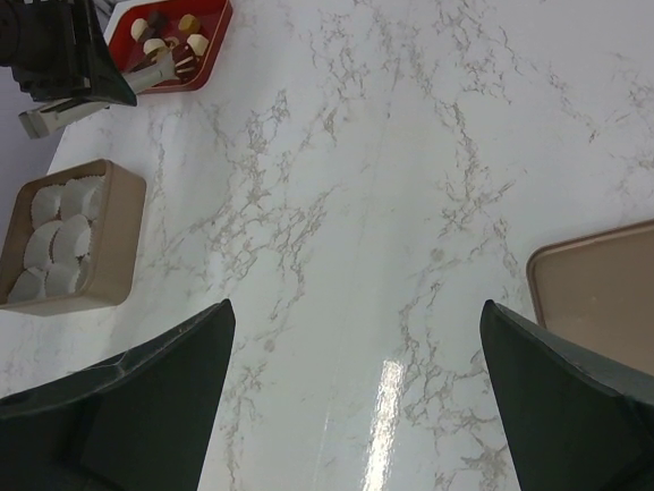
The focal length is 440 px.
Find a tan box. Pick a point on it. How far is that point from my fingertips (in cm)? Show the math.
Where the fingertips would meet: at (355, 314), depth ~ 14.9 cm
Tan box: at (107, 286), depth ~ 53.2 cm
Ahead = object depth - fingertip depth = 53.2 - 14.9 = 38.3 cm
Right of the fingertips ~ -30.5 cm
Down from the fingertips ~ 2.0 cm
Distance = sqrt(ahead**2 + right**2 + down**2) = sqrt(38.3**2 + (-30.5)**2 + 2.0**2) = 49.0 cm
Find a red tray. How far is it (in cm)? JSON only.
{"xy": [210, 7], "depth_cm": 66.9}
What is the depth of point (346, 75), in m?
0.528
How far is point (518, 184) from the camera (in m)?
0.406
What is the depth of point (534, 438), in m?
0.105
